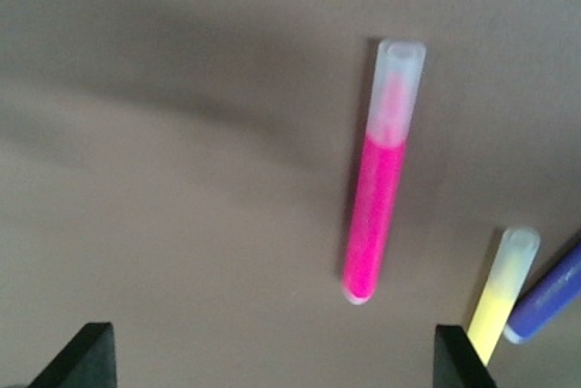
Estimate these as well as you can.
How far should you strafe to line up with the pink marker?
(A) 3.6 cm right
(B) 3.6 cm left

A

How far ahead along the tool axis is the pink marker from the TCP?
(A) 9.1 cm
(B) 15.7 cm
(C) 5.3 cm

C

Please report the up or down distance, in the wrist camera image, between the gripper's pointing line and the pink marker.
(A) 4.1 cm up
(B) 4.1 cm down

A

